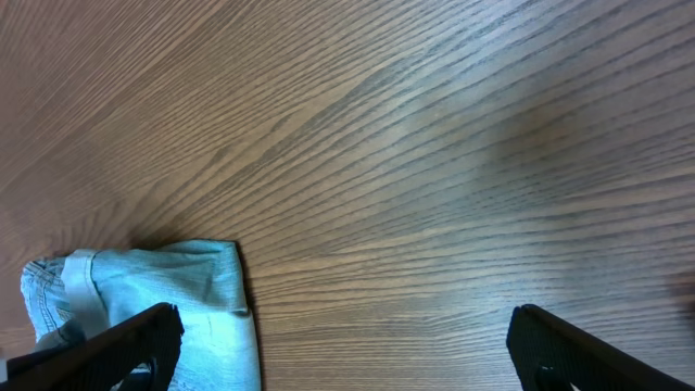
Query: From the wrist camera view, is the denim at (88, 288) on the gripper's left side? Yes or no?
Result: yes
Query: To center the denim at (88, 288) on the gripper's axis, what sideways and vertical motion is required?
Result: left: 255 mm / down: 158 mm
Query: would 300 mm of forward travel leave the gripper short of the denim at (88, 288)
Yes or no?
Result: no
